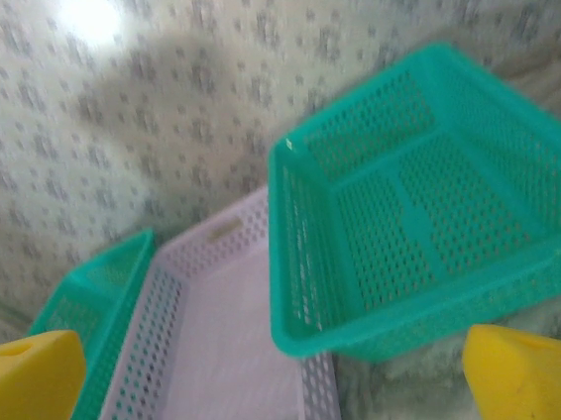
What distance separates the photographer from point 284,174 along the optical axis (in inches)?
20.27

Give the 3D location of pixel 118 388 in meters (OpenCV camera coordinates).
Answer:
(-0.192, 0.212, 0.455)

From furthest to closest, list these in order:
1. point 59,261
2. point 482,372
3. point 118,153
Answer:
point 59,261, point 118,153, point 482,372

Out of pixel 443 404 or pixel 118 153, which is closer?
pixel 443 404

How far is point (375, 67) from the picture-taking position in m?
0.548

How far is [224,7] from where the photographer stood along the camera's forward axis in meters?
0.497

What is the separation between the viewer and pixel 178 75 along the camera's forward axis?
552mm

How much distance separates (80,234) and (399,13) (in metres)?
0.670

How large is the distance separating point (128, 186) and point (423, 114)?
0.493 metres

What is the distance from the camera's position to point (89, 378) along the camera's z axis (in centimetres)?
44.7

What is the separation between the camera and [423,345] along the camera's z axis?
13.63 inches

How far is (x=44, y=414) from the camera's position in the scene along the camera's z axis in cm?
7.9

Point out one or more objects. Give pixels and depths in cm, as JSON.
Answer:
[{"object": "lilac basket", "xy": [219, 339], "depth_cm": 50.7}]

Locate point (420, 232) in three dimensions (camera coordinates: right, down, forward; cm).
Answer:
(15.3, 2.4, 42.8)

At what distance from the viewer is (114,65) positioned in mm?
541

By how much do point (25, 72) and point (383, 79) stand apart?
51.1cm

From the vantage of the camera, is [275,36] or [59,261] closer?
[275,36]

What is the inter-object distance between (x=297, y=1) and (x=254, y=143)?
217mm
